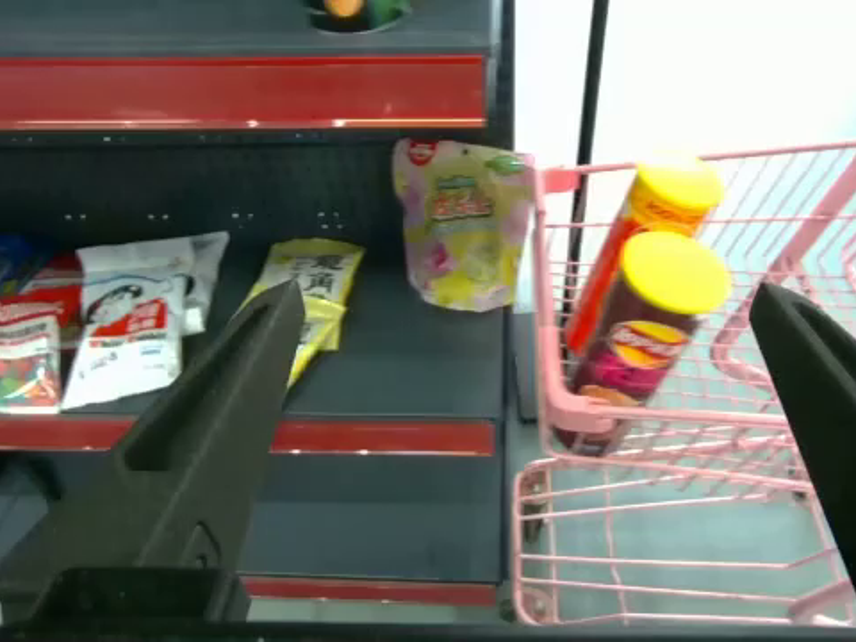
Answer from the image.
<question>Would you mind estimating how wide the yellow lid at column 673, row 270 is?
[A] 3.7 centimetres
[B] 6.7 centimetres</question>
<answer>B</answer>
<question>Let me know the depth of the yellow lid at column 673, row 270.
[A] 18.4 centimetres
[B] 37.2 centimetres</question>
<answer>B</answer>
